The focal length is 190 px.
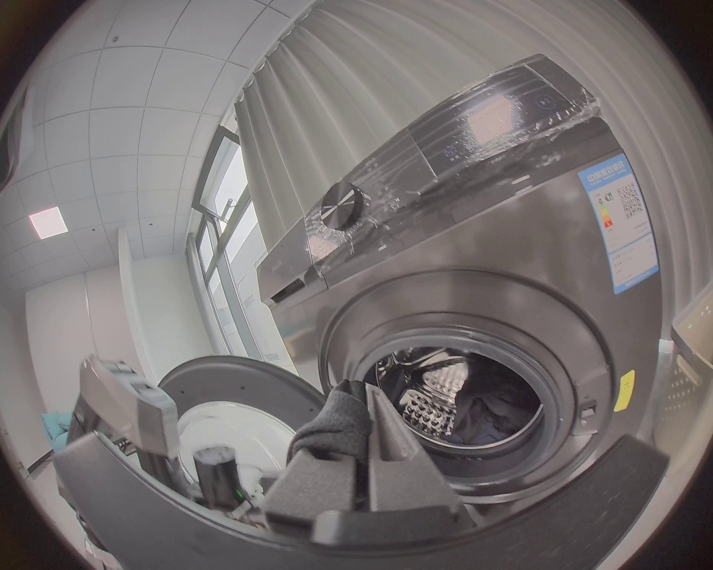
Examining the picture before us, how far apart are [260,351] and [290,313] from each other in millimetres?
2272

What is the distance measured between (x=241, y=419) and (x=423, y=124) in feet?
1.631

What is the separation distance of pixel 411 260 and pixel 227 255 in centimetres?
277.5

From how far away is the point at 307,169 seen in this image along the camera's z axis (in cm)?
91.0

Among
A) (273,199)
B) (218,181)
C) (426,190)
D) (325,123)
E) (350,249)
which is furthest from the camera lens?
(218,181)

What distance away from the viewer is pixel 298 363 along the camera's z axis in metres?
0.397

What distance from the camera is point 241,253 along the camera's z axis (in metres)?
2.033

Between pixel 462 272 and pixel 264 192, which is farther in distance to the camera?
pixel 264 192

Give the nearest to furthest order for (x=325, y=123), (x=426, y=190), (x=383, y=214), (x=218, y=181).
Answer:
1. (x=426, y=190)
2. (x=383, y=214)
3. (x=325, y=123)
4. (x=218, y=181)

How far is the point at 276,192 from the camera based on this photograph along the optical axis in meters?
1.079

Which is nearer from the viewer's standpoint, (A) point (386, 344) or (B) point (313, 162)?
(A) point (386, 344)

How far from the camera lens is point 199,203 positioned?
2.138 m

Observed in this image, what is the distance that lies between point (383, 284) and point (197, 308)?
392.8 cm

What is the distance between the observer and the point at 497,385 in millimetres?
309

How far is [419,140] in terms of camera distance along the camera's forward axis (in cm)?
16.3

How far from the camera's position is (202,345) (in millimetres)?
2689

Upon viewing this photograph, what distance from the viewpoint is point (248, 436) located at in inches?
9.87

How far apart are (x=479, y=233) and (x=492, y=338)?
0.107m

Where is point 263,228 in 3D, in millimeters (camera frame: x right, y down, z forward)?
(-621, -377, 1184)

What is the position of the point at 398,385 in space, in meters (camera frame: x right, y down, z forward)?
(0.125, 0.296, 0.525)

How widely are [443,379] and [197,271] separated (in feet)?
12.695

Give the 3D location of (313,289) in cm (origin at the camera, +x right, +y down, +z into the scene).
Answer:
(-6.6, 0.7, 29.6)

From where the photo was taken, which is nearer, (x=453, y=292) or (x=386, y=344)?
(x=453, y=292)
